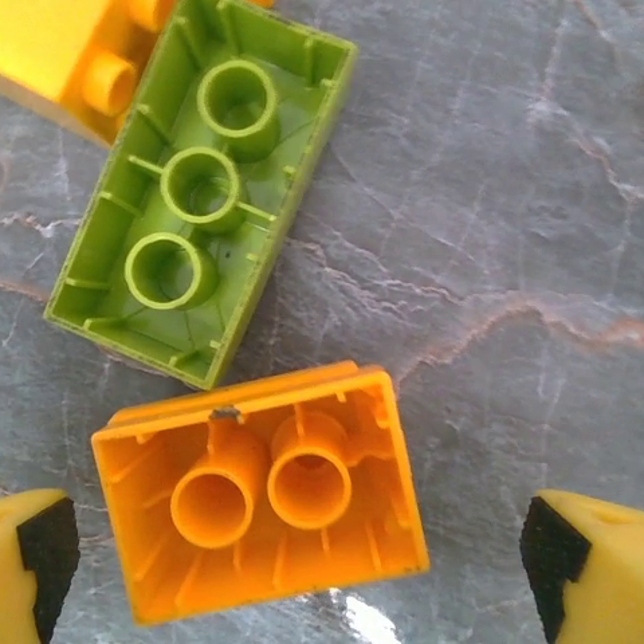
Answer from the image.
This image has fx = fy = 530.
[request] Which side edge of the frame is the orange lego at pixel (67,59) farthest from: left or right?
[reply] right
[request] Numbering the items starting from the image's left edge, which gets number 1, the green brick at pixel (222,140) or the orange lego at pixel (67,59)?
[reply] the orange lego
